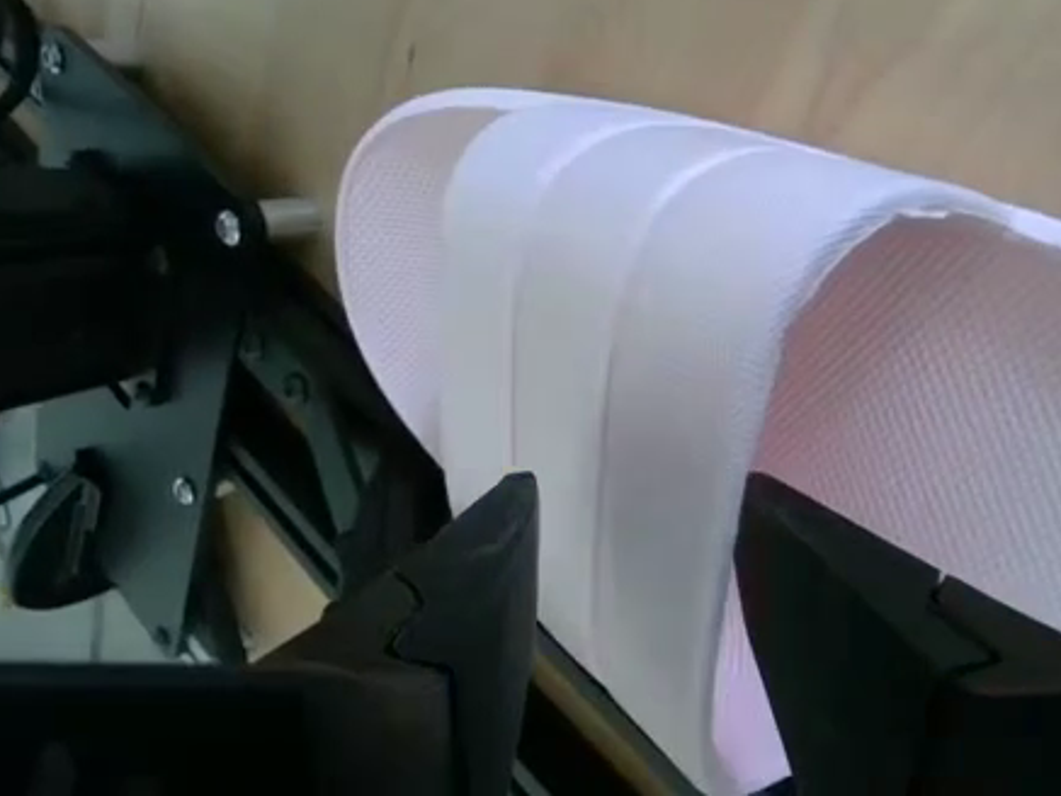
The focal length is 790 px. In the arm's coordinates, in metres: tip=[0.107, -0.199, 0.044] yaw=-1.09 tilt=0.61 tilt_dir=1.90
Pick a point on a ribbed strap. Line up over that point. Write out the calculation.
Ribbed strap: pixel (637, 408)
Spot straight below the gripper: (616, 504)
Error right in the image: about 0.003 m
Error up in the image: about 0.014 m
Image right, in the arm's axes = (cos(yaw), sin(yaw)) = (cos(-1.09), sin(-1.09)) = (0.462, -0.887)
Image up, in the arm's axes = (-sin(yaw), cos(yaw)) = (0.887, 0.462)
Move = error right * image right + error up * image up = 0.003 * (0.462, -0.887) + 0.014 * (0.887, 0.462) = (0.014, 0.004) m
New position = tip + move = (0.107, -0.199) + (0.014, 0.004) = (0.121, -0.195) m
Length of the move = sqrt(0.014^2 + 0.004^2) = 0.015 m
Lined up already (within 0.02 m)? 0.015 < 0.02, so yes
